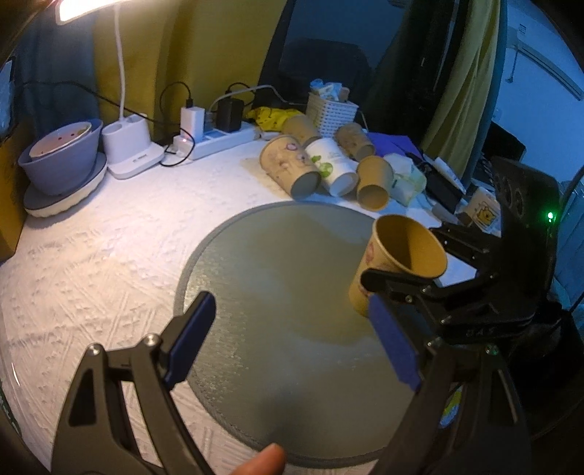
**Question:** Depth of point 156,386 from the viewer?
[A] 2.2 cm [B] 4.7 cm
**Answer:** B

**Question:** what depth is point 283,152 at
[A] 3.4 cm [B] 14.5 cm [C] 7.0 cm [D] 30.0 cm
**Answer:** D

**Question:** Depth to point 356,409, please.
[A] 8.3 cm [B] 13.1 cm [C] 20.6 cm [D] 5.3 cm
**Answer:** B

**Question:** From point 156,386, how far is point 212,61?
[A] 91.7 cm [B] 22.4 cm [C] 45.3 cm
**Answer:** C

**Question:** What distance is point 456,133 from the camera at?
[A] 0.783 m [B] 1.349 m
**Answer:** A

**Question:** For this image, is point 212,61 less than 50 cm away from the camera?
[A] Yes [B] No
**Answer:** A

